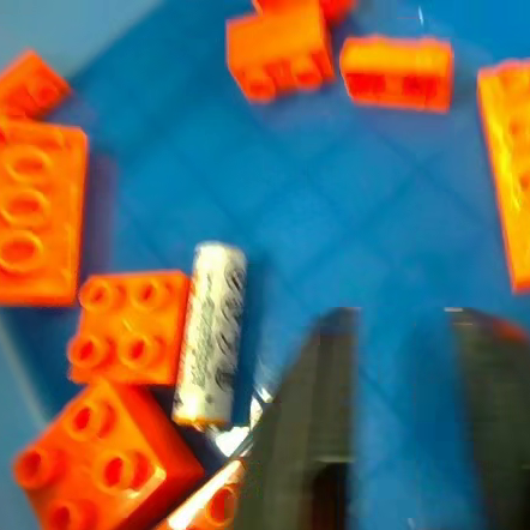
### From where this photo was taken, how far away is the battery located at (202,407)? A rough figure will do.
12 centimeters

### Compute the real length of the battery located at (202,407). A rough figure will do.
5 centimeters

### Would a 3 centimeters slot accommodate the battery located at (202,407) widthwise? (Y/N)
Y

